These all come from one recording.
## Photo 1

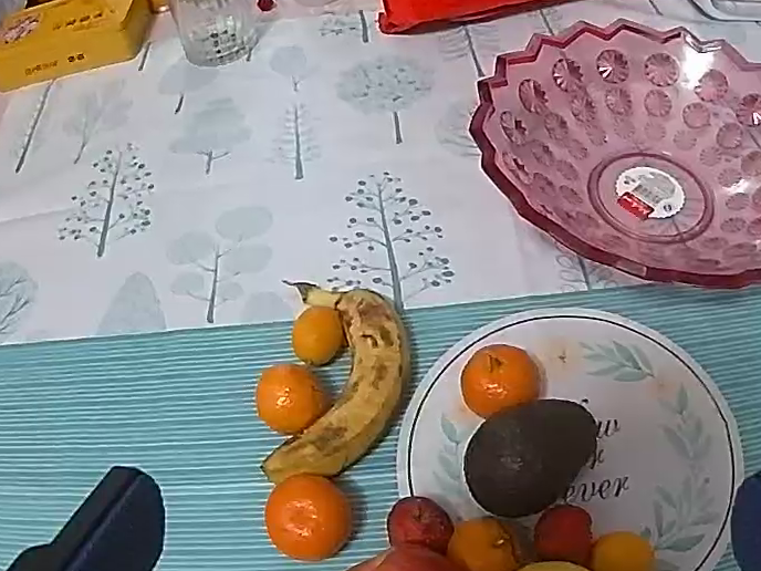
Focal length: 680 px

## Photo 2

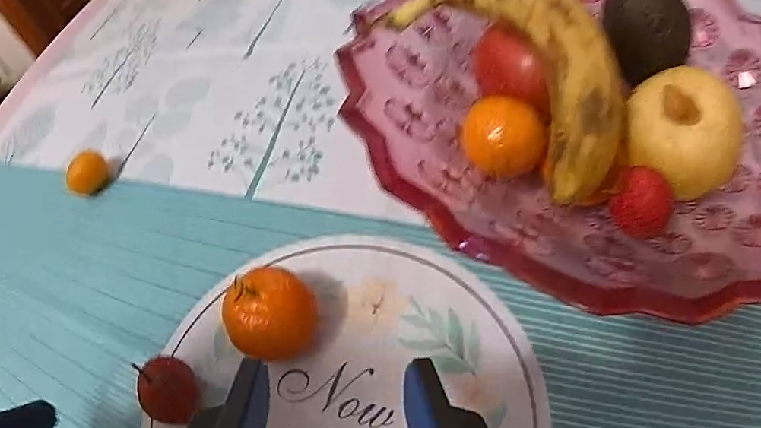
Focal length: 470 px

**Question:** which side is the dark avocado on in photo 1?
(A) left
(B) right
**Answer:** (B) right

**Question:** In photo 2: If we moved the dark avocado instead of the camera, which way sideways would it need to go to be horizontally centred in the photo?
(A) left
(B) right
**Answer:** (A) left

